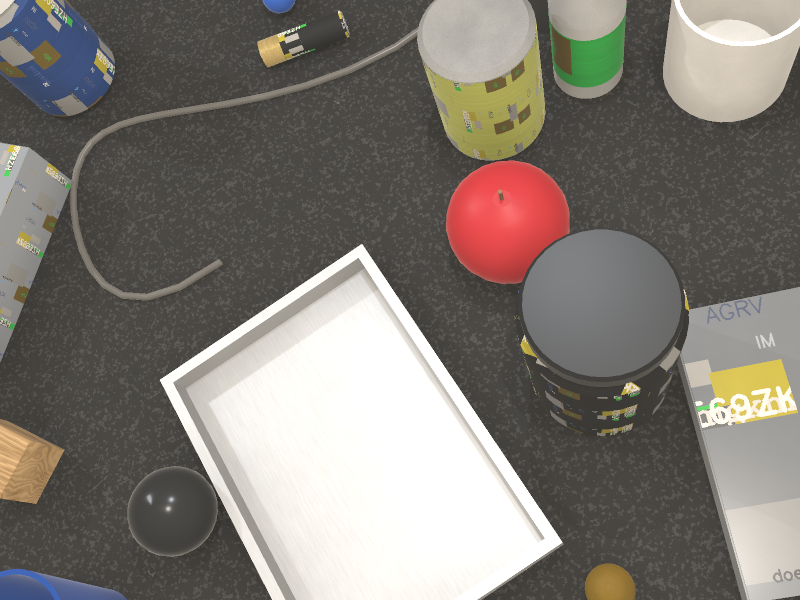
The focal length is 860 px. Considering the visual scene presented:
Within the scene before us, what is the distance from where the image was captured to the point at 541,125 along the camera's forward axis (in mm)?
611

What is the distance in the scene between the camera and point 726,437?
19.94 inches

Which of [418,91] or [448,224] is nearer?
[448,224]

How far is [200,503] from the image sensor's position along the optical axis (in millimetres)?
541

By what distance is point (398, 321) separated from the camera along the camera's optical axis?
1.944ft

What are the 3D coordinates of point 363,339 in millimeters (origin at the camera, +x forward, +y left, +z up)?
(594, 25, -27)

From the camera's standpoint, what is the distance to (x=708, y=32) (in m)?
0.610

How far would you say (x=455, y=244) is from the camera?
1.802ft

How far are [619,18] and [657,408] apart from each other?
9.73 inches

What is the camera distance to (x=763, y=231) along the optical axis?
56.2 centimetres

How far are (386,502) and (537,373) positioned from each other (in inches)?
6.39

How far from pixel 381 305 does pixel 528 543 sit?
0.611 ft

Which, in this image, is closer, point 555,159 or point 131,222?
point 555,159

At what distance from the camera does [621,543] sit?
0.520m

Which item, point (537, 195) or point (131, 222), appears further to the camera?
point (131, 222)

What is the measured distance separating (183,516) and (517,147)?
0.332m

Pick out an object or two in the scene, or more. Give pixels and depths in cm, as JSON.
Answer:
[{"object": "battery", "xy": [303, 39], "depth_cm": 66.6}, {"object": "can", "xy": [484, 74], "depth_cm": 51.8}]

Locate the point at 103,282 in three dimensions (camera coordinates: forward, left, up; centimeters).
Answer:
(65.1, 22.5, 1.3)
